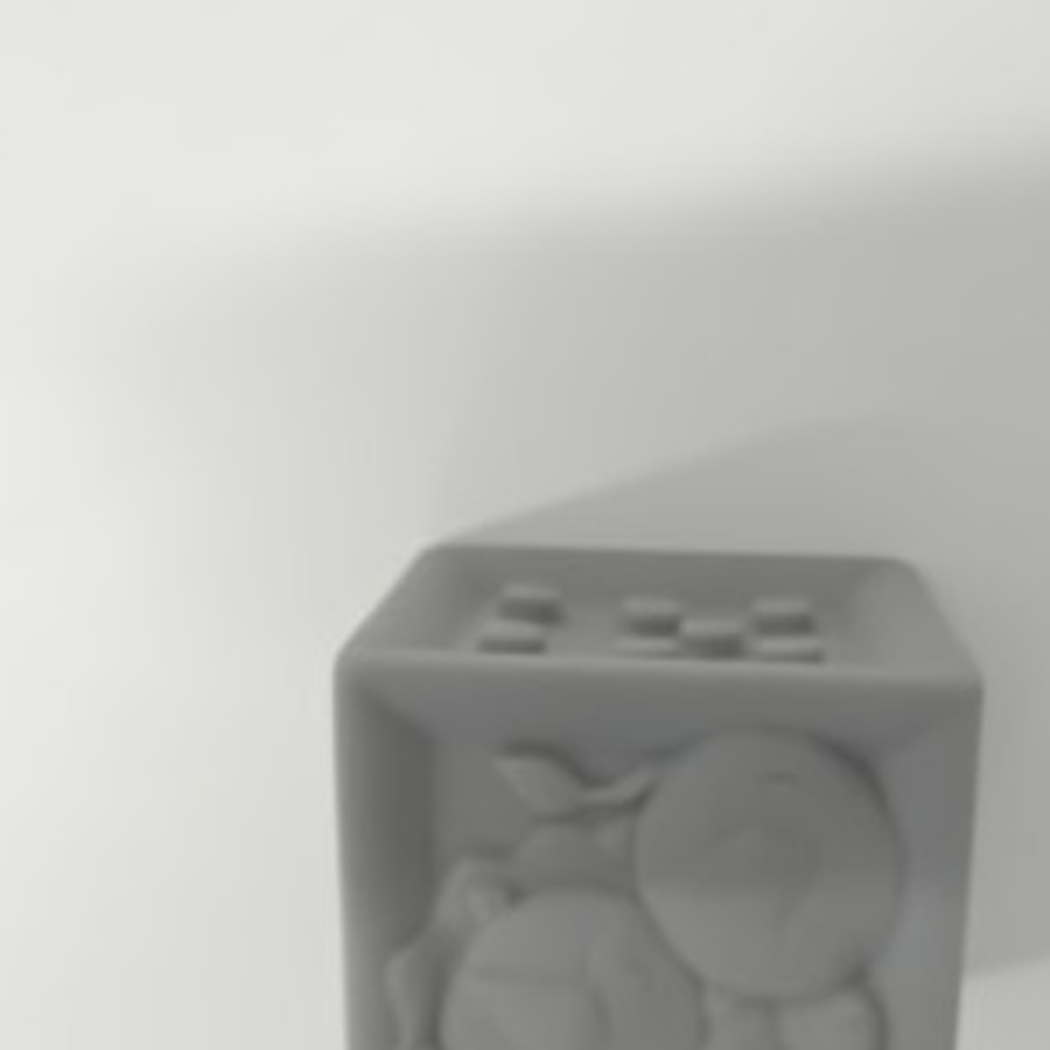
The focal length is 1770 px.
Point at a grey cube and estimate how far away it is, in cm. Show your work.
Location: (663, 789)
Endpoints: (345, 886), (964, 904)
Span in pixels = sqrt((964 - 345)^2 + (904 - 886)^2) = 619 px
True span: about 5.3 cm
Distance = focal length * true span / span in pixels = 1770 * 5.3 / 619 = 15.2 cm
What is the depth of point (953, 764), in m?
0.148
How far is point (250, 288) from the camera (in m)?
0.187
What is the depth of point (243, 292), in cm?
18.7
